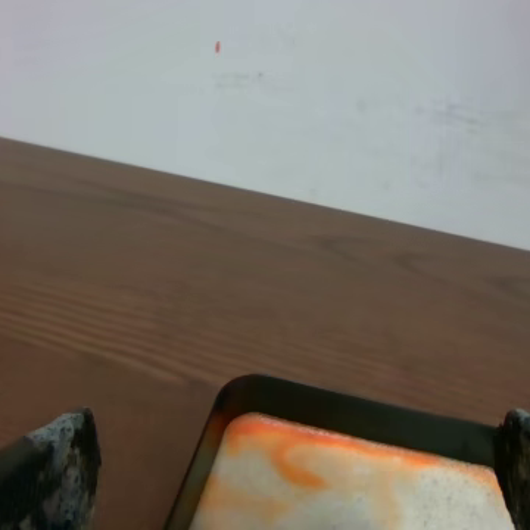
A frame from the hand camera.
**Give the straight-line distance between the small rectangular tray at (309, 398) and the tool tip. (in centimetres) Reply in plain English.**
21.4 cm away.

